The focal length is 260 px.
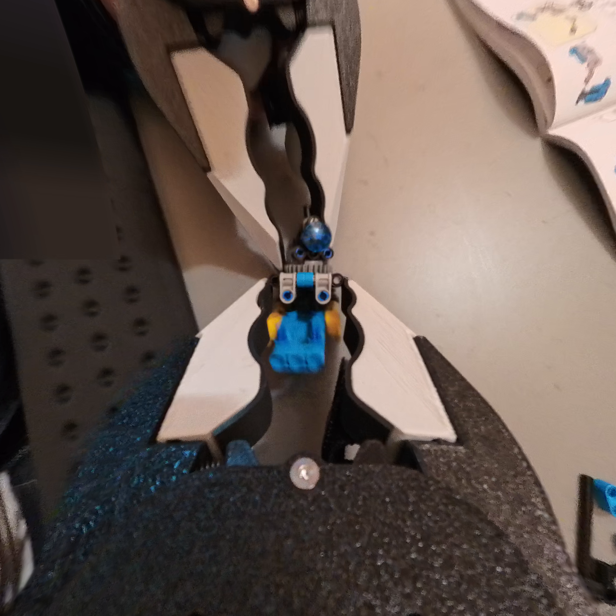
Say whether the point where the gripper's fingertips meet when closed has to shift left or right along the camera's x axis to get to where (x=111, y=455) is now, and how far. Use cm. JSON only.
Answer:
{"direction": "left", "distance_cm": 4.3}

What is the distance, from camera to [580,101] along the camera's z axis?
0.161 meters

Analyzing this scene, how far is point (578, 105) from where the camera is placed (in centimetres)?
16.2

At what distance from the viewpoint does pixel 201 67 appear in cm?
10.2

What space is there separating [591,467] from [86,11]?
372 millimetres

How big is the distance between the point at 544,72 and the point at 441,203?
10.3 cm

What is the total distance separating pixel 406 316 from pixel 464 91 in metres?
0.168

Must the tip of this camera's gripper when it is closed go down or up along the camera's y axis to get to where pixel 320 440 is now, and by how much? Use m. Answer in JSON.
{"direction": "down", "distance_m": 0.095}

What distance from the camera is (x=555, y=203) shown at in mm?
165

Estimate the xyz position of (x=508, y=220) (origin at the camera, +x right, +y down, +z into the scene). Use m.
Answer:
(0.129, -0.056, 0.166)

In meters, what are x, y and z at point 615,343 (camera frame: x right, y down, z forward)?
(0.178, 0.021, 0.150)

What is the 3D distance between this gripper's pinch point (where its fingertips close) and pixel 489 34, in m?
0.220

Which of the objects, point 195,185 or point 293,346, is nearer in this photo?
point 293,346

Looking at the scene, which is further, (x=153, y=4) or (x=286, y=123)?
(x=286, y=123)

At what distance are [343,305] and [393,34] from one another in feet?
0.730

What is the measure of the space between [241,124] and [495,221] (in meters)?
0.162

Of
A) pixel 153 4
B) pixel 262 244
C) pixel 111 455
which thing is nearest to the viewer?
pixel 111 455

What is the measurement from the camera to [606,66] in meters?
0.156

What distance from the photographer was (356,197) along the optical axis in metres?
0.178

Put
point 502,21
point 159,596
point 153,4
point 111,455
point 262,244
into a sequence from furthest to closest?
1. point 502,21
2. point 262,244
3. point 153,4
4. point 111,455
5. point 159,596

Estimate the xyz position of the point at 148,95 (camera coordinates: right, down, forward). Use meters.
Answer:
(-0.127, -0.169, 0.206)

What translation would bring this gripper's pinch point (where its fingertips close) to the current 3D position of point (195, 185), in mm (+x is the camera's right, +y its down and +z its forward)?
(-81, -74, 37)

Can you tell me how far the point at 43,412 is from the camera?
0.466ft

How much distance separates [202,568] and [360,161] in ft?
0.686

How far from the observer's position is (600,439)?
14.3 centimetres

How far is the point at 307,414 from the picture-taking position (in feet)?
0.519
